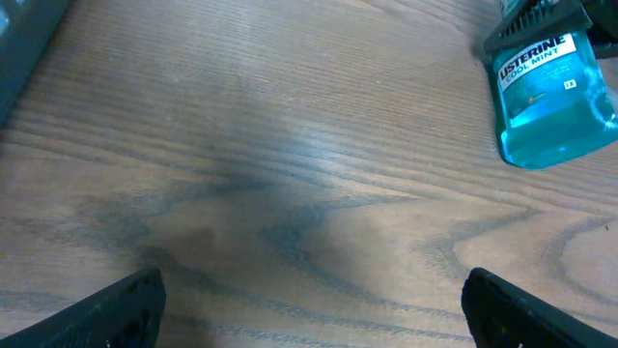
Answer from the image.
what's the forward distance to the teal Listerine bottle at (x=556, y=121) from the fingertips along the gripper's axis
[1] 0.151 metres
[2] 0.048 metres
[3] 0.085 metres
1
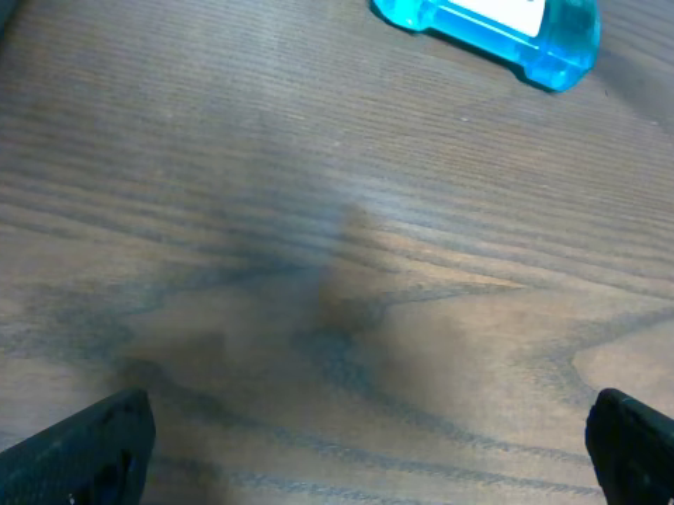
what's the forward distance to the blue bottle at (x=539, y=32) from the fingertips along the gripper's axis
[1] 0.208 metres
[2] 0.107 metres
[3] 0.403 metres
1
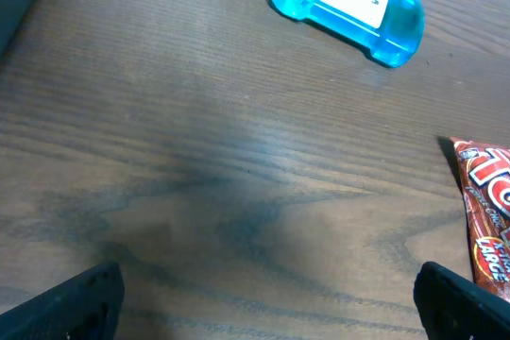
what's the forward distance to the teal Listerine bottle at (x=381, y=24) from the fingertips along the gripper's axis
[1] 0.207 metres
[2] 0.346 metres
1
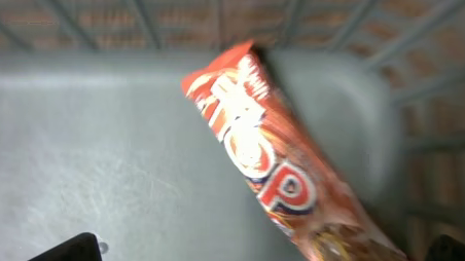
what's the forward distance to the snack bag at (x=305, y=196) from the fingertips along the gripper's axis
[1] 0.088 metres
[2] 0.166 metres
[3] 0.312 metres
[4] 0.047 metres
1
